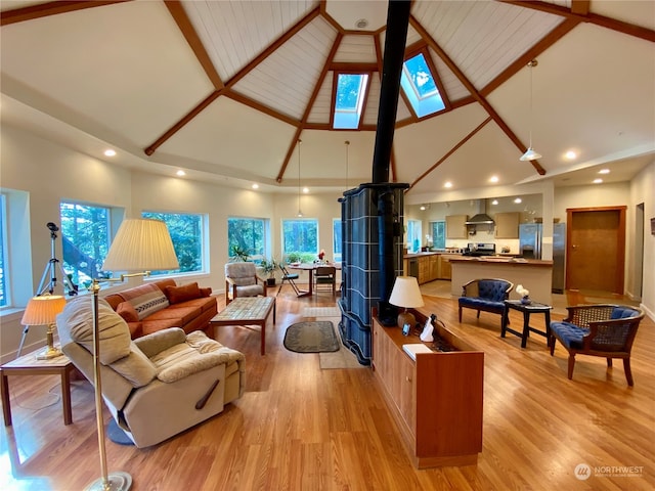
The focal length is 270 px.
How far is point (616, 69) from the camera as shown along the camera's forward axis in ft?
10.7

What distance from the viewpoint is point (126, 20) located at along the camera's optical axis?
2.74 meters

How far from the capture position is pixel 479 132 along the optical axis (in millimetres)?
5457

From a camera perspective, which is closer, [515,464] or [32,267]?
[515,464]

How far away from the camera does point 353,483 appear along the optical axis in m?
1.68

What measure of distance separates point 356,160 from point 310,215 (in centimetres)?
223

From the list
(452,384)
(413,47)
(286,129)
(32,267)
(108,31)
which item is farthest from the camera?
(286,129)

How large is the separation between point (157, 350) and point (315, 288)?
481 centimetres

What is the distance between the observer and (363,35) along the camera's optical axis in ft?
12.8

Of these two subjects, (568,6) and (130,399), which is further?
(568,6)

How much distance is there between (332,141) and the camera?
609cm

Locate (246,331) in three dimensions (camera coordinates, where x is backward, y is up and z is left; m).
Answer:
(-4.41, -1.41, 1.33)

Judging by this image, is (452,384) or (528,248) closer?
(452,384)

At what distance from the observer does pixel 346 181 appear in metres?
7.43

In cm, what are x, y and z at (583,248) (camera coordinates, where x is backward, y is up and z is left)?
(-682, -6, -646)

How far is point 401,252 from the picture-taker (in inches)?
122

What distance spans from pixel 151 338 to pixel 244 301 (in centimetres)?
189

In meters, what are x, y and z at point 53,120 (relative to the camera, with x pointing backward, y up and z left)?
(-3.18, 1.47, 3.22)

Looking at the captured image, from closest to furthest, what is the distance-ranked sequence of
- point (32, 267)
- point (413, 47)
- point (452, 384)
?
1. point (452, 384)
2. point (32, 267)
3. point (413, 47)

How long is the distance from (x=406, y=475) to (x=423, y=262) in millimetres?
6703

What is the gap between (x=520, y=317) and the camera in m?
4.88

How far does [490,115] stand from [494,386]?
4484mm

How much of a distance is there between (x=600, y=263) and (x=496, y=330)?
4.83 metres
